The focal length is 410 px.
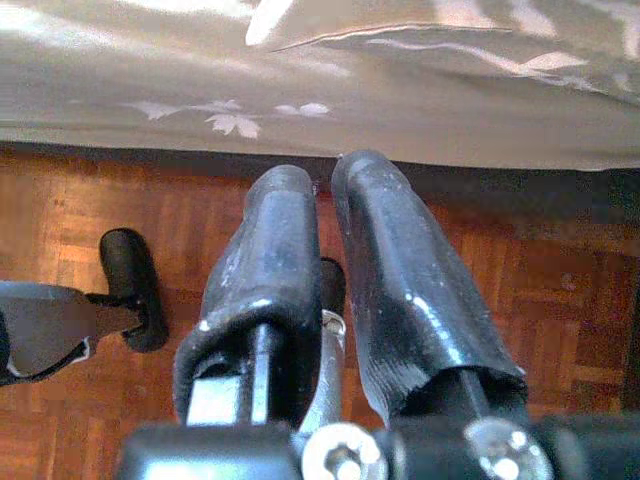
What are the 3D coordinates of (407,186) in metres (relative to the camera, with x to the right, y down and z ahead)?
(0.017, -0.009, 0.079)

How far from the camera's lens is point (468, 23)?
0.581 ft

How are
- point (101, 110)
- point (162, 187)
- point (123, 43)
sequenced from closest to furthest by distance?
point (123, 43) < point (101, 110) < point (162, 187)

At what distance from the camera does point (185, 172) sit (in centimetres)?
66.0

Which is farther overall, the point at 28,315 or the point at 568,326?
the point at 568,326

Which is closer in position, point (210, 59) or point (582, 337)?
point (210, 59)

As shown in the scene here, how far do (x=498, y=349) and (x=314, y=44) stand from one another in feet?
0.679

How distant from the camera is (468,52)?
0.205 m

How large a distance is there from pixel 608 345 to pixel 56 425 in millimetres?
976

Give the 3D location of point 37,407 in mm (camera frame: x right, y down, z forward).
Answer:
(-489, 301, 689)

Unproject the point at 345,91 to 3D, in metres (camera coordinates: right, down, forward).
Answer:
(0.017, -0.096, 0.270)

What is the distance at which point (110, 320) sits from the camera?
570mm

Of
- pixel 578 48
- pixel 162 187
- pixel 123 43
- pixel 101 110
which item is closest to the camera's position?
pixel 578 48

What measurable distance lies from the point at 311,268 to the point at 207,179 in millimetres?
630

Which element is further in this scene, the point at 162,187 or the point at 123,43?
the point at 162,187

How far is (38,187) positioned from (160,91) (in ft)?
1.656

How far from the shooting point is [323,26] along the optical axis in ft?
0.705

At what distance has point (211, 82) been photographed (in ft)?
0.917

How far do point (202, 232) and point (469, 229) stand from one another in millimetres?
456

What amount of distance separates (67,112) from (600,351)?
33.80 inches

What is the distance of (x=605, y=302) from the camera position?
27.51 inches

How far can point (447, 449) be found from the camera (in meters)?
0.054

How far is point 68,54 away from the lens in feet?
0.863
